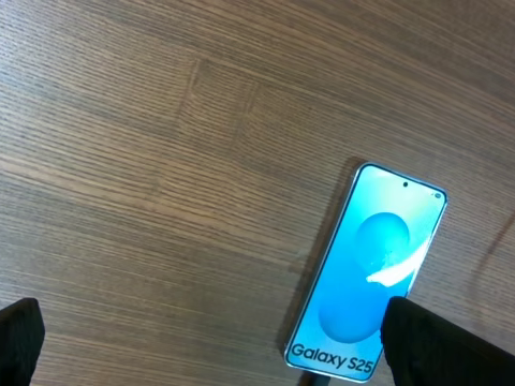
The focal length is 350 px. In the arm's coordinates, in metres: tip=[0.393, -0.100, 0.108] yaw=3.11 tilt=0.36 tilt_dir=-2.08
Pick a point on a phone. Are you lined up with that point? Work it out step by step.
Phone: pixel (393, 208)
Going straight down, the gripper lands at: (179, 221)
Error right in the picture ~ 0.142 m
Error up in the picture ~ 0.007 m
Picture right, in the arm's axes = (cos(yaw), sin(yaw)) = (cos(3.11), sin(3.11)) = (-1.000, 0.032)
Picture up, in the arm's axes = (-sin(yaw), cos(yaw)) = (-0.032, -1.000)
Move = error right * picture right + error up * picture up = 0.142 * (-1.000, 0.032) + 0.007 * (-0.032, -1.000) = (-0.142, -0.002) m
Target = tip + move = (0.393, -0.100) + (-0.142, -0.002) = (0.251, -0.102) m
Length of the move = sqrt((-0.142)**2 + (-0.002)**2) = 0.142 m
Lined up (within 0.02 m)? 0.142 >= 0.02, so no
